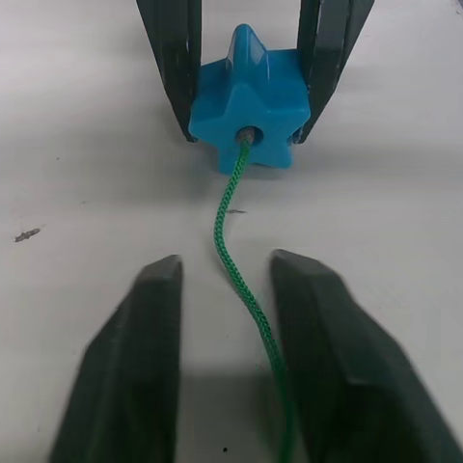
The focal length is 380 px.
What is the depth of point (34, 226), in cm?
11.4
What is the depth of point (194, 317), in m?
0.095
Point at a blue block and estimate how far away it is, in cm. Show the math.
Pixel: (255, 87)
Opposite edges: (224, 172), (271, 51)
Apparent span = √((271 - 224)² + (172 - 51)²) = 130 px
Physical span ≈ 3.6 cm
Depth = focal length × physical span / apparent span = 380 × 3.6 / 130 = 10.5 cm
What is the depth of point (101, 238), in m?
0.110
